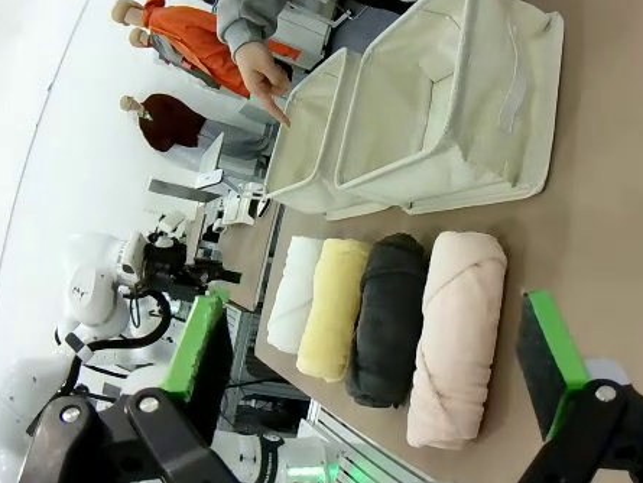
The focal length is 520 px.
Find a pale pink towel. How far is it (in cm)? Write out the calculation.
Pixel: (463, 297)
Edges: (422, 336), (494, 346)
Apparent size = √((494 − 422)² + (346 − 336)²) = 73 px
Physical size ≈ 7.0 cm
Distance from the camera = focal length × physical size ÷ apparent size = 520 × 7.0 ÷ 73 = 49.9 cm
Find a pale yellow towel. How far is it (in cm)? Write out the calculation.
Pixel: (324, 343)
Edges: (319, 376), (347, 240)
Apparent size = √((347 − 319)² + (376 − 240)²) = 139 px
Physical size ≈ 20.7 cm
Distance from the camera = focal length × physical size ÷ apparent size = 520 × 20.7 ÷ 139 = 77.4 cm
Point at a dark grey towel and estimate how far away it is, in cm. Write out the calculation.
Pixel: (389, 326)
Edges: (374, 407), (403, 234)
Apparent size = √((403 − 374)² + (407 − 234)²) = 175 px
Physical size ≈ 21.2 cm
Distance from the camera = focal length × physical size ÷ apparent size = 520 × 21.2 ÷ 175 = 63.0 cm
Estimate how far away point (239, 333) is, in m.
2.020
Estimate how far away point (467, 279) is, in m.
0.485
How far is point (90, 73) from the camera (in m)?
4.351
